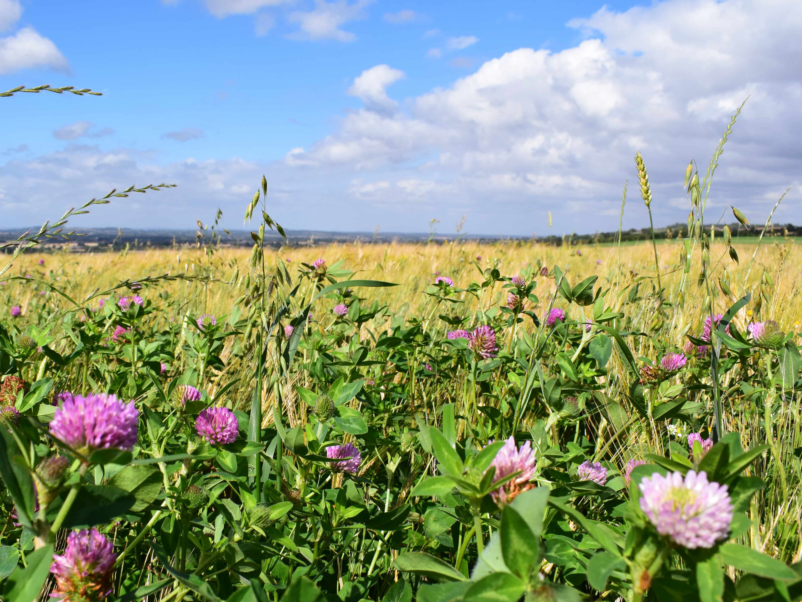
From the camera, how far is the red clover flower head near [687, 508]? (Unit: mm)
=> 222 millimeters.
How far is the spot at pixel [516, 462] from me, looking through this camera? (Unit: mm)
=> 289 millimeters.
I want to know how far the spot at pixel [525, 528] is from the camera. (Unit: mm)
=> 226 millimeters.
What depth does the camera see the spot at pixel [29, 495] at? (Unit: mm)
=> 241 millimeters.
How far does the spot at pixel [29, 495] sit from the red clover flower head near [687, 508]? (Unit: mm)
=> 206 millimeters.
